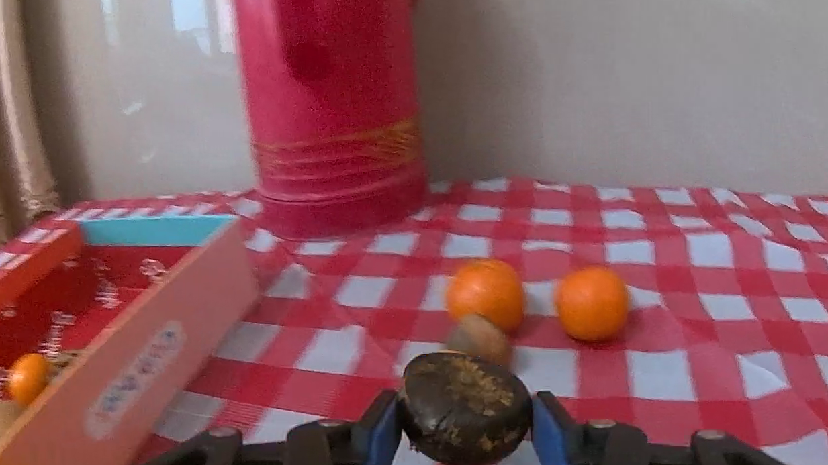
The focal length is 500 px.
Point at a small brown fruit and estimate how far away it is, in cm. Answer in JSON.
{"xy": [480, 340], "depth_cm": 21.1}
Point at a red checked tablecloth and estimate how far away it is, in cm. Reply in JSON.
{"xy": [782, 364], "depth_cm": 21.4}
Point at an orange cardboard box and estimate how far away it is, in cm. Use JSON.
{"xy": [110, 364], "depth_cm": 17.1}
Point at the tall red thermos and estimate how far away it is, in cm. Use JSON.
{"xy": [329, 29], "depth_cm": 29.8}
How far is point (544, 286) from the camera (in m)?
0.29
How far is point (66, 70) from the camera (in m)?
0.50
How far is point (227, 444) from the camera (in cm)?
8.2
